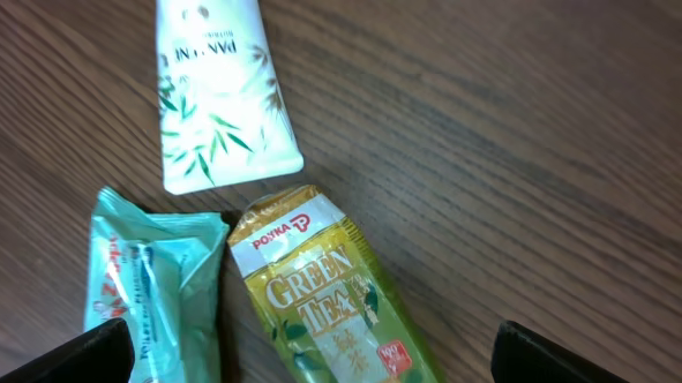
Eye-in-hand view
Input: Would you say the yellow Pokka green tea packet at pixel [354, 353] or the white toothpaste tube is closer to the gripper's fingertips?
A: the yellow Pokka green tea packet B: the white toothpaste tube
Output: A
Input: Would the fingertips stop short of the teal wipes packet at pixel [155, 252] with the gripper advancing 10 cm?
A: Yes B: No
Output: B
Input: Is the teal wipes packet at pixel [155, 252] currently positioned right of the claw?
A: Yes B: No
Output: B
Input: Considering only the image's vertical axis, to reach the yellow Pokka green tea packet at pixel [354, 353], which way does the teal wipes packet at pixel [155, 252] need to move?
A: down B: up
Output: A
